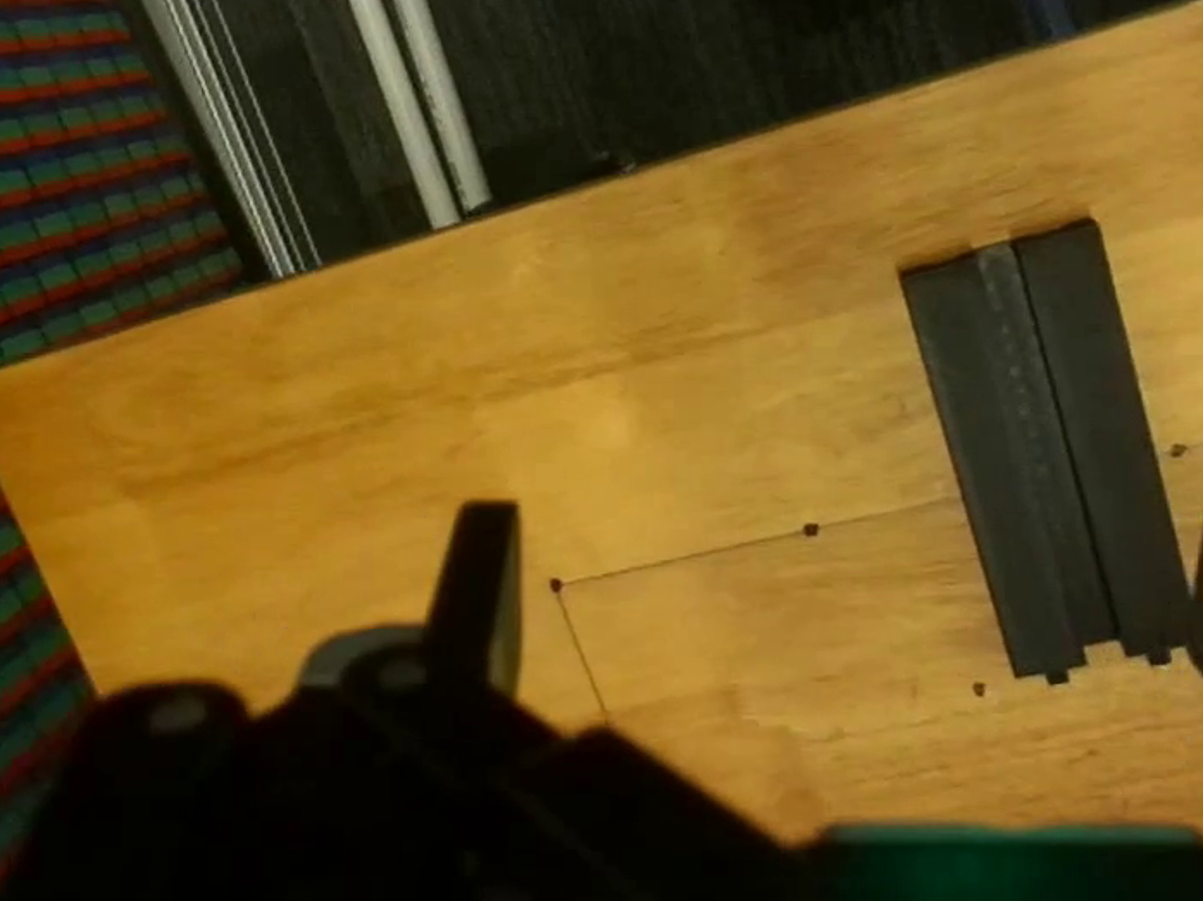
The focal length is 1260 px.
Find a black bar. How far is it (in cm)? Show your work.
Location: (1059, 257)
Endpoints: (1055, 232), (1167, 659)
Size in the image = sqrt((1167 - 1055)^2 + (659 - 232)^2) = 441 px
True size ≈ 15.6 cm
Depth = focal length * true size / size in the image = 1260 * 15.6 / 441 = 44.6 cm
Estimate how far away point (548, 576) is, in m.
0.50
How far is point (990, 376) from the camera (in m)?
0.43
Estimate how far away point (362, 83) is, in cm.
135.5
